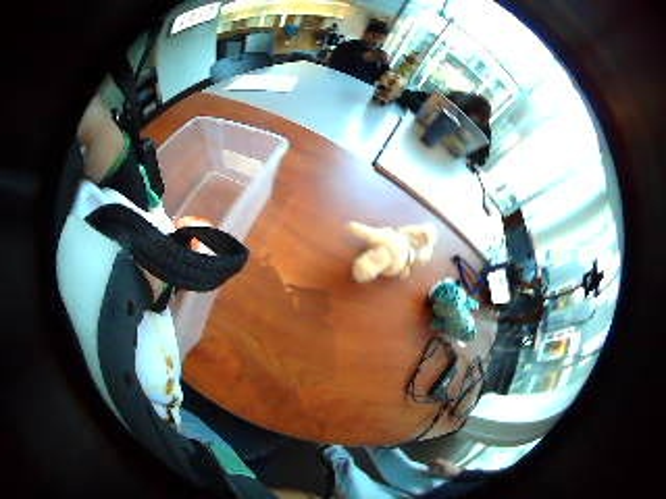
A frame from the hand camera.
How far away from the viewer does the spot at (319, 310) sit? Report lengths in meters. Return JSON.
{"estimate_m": 0.242}
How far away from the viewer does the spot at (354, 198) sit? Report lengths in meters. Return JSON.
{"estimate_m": 0.348}
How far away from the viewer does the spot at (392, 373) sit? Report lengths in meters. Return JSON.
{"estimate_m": 0.226}
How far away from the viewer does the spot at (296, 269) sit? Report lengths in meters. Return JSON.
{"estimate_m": 0.258}
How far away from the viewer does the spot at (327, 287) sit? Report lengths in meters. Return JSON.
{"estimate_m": 0.260}
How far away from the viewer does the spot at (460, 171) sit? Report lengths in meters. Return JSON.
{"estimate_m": 0.567}
